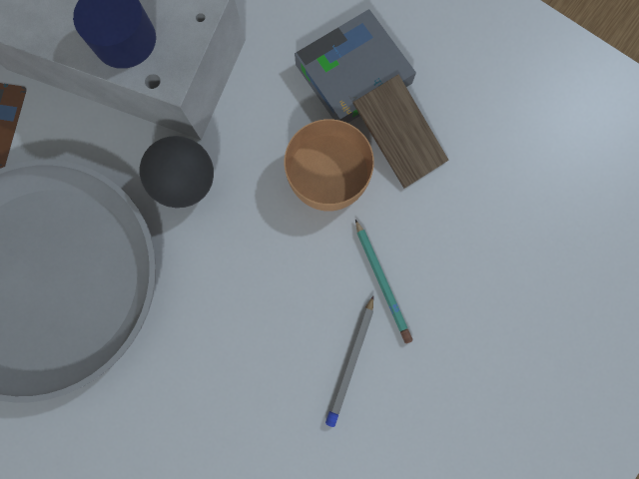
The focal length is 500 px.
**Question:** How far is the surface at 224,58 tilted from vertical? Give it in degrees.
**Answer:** 0

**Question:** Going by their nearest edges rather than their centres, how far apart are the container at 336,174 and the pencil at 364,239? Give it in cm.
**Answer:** 1.3

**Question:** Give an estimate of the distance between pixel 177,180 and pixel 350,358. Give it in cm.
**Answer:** 19.0

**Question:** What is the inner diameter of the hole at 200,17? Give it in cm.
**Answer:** 0.7

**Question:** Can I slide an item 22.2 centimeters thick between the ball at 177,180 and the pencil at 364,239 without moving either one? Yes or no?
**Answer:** no

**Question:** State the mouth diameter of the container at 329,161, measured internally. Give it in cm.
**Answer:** 6.9

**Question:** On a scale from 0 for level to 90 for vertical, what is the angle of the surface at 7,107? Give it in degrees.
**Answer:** 0

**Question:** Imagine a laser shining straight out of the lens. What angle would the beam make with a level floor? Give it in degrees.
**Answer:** 80

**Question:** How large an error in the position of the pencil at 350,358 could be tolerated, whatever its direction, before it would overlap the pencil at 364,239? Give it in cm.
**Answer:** 0.8

